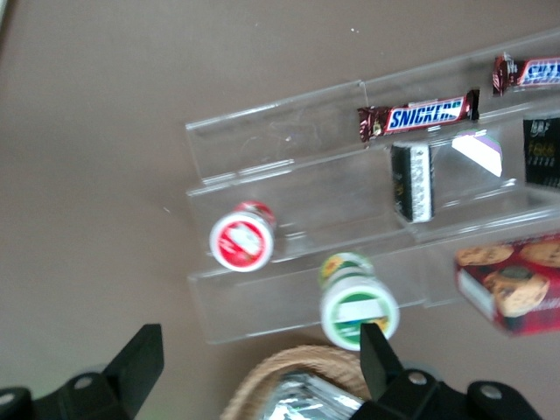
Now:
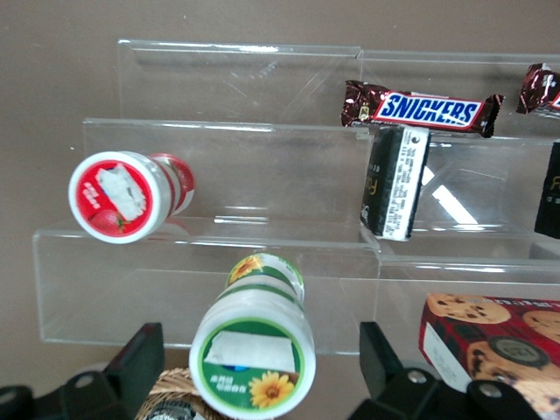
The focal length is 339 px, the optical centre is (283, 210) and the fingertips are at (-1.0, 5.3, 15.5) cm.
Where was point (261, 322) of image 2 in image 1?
[358, 294]
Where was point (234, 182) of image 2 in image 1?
[300, 208]
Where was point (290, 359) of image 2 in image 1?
[381, 309]
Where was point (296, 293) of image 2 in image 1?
[369, 273]
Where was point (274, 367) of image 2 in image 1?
[373, 316]
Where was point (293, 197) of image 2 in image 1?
[344, 207]
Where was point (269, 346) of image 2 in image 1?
[367, 306]
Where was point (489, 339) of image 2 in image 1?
[496, 272]
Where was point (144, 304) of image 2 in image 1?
[270, 304]
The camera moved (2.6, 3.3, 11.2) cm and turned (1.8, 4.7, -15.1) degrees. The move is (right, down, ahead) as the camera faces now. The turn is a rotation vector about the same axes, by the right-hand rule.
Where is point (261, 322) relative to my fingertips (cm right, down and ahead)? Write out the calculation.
Match in image 1: (358, 294)
Lens distortion: small
Without the rotation = (358, 294) rotated by (-1.8, -4.7, 15.1) degrees = (305, 317)
Parallax in x = 305 − 261 = 44 px
Pixels from centre = 305 − 283 = 22 px
Depth = (focal length × move right − pixels from centre × move ahead) / parallax = (339 × 2.6 − 22 × 11.2) / 44 = (881.4 − 246.4) / 44 = 635 / 44 = 14.4 cm
Right of the camera = (x − centre x) × depth / focal length = (261 − 283) × 14.4 / 339 = -0.9 cm
Down from the camera = (y − centre y) × depth / focal length = (322 − 210) × 14.4 / 339 = 4.8 cm
Offset = (right, down, depth) − fingertips = (-0.9, 4.8, 14.4) − (-1.0, 5.3, 15.5) = (0.1, -0.5, -1.1) cm
Would the fingertips close on that exact spot? yes
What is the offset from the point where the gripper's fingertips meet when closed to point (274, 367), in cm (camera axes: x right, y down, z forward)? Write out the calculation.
Match in image 1: (373, 316)
Lens distortion: small
Without the rotation = (373, 316) rotated by (-1.8, -4.7, 15.1) degrees = (313, 342)
Parallax in x = 313 − 274 = 39 px
Pixels from centre = 313 − 283 = 30 px
Depth = (focal length × move right − pixels from centre × move ahead) / parallax = (339 × 2.6 − 30 × 11.2) / 39 = (881.4 − 336) / 39 = 545.4 / 39 = 14.0 cm
Right of the camera = (x − centre x) × depth / focal length = (274 − 283) × 14.0 / 339 = -0.4 cm
Down from the camera = (y − centre y) × depth / focal length = (367 − 210) × 14.0 / 339 = 6.5 cm
Offset = (right, down, depth) − fingertips = (-0.4, 6.5, 14.0) − (-1.0, 5.3, 15.5) = (0.6, 1.2, -1.5) cm
Would the fingertips close on that exact spot? maybe
